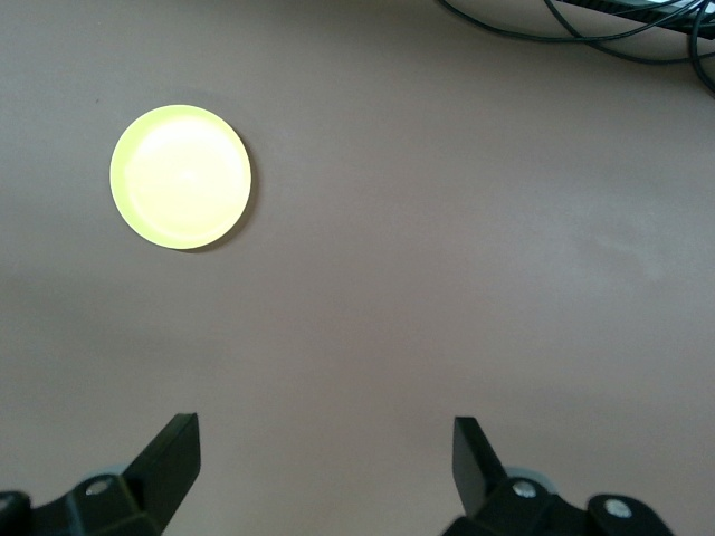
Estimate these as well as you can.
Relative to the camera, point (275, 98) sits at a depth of 0.57 m.
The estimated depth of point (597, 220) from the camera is 0.57 m.
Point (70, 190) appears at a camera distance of 0.58 m.
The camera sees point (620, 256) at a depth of 0.57 m.
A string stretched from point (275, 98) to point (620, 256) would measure 0.50 m.
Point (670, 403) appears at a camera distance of 0.57 m.
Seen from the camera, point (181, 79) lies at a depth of 0.57 m.
